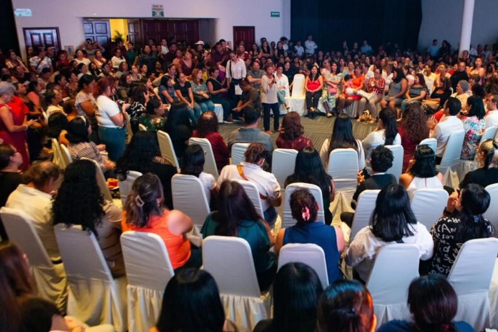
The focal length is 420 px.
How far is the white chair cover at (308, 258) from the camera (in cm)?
242.8
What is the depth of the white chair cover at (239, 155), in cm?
469.5
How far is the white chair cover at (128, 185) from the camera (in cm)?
389.4
